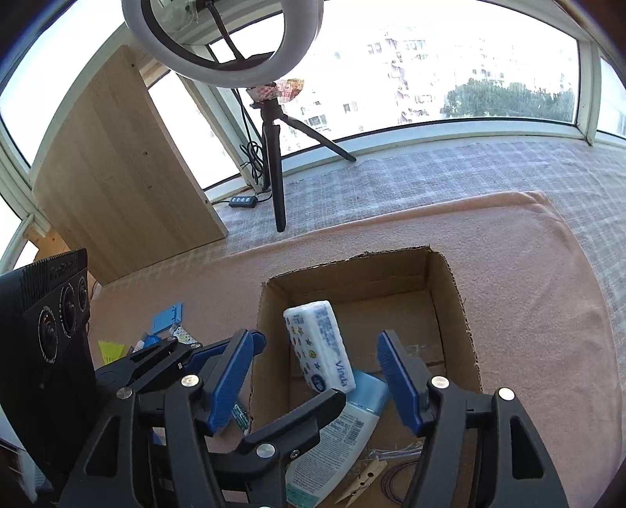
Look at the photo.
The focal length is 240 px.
<question>Distance of pixel (151, 104) from the lens?
a. 48.0 cm
b. 23.4 cm</question>
<answer>b</answer>
<question>does pixel (375, 363) exceed 10 cm in distance from the camera
a. No
b. Yes</question>
<answer>b</answer>
<question>I'd like to know the distance between pixel (151, 104) and pixel (375, 363).
a. 78.5 cm
b. 45.6 cm</question>
<answer>b</answer>
<question>How far away from the viewer does pixel (378, 323) sit?
a. 23.4 cm
b. 34.5 cm</question>
<answer>a</answer>
<question>Find the distance between pixel (518, 275) and the camera.
a. 9.7 cm
b. 2.2 cm
c. 4.6 cm
d. 20.2 cm</question>
<answer>d</answer>
<question>Does pixel (477, 171) lie farther from the camera than pixel (495, 217)?
a. No
b. Yes</question>
<answer>b</answer>
<question>Taking 28 cm as the threshold, is pixel (455, 125) beyond it from the camera?
a. No
b. Yes</question>
<answer>b</answer>
